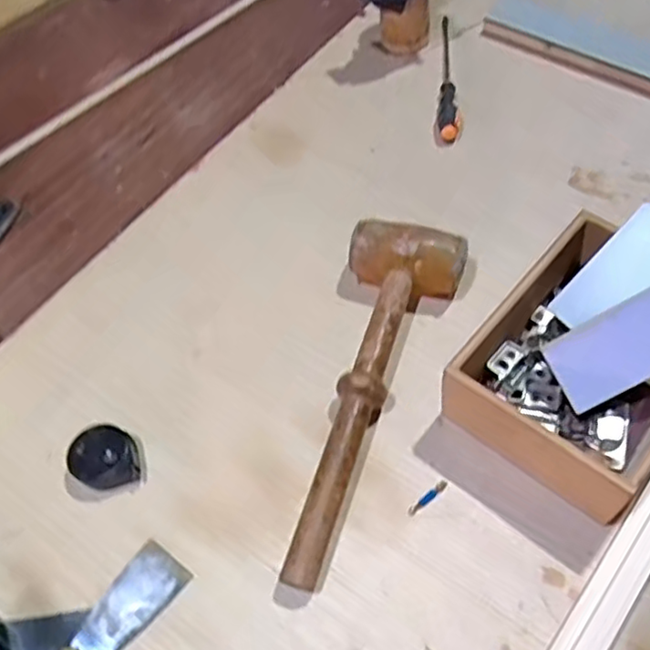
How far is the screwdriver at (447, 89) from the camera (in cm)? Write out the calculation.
Edge pixels: (447, 16), (447, 145)
Physical size across the line of sight ≈ 15.8 cm
Size in pixels = 145 − 16 = 129 px
Focal length ≈ 650 px
Depth = focal length × physical size ÷ size in pixels = 650 × 15.8 ÷ 129 = 79.6 cm
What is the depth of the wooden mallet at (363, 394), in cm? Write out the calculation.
Edge pixels: (401, 221), (308, 594)
Physical size across the line of sight ≈ 34.5 cm
Size in pixels = √((401 − 308)² + (594 − 221)²) = 384 px
Depth = focal length × physical size ÷ size in pixels = 650 × 34.5 ÷ 384 = 58.4 cm
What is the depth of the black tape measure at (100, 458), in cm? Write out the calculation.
Edge pixels: (65, 460), (142, 460)
Physical size across the line of sight ≈ 7.0 cm
Size in pixels = 142 − 65 = 77 px
Depth = focal length × physical size ÷ size in pixels = 650 × 7.0 ÷ 77 = 59.1 cm
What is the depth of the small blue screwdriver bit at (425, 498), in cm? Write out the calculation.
Edge pixels: (408, 515), (446, 481)
Physical size across the line of sight ≈ 4.4 cm
Size in pixels = √((446 − 408)² + (515 − 481)²) = 51 px
Depth = focal length × physical size ÷ size in pixels = 650 × 4.4 ÷ 51 = 56.1 cm
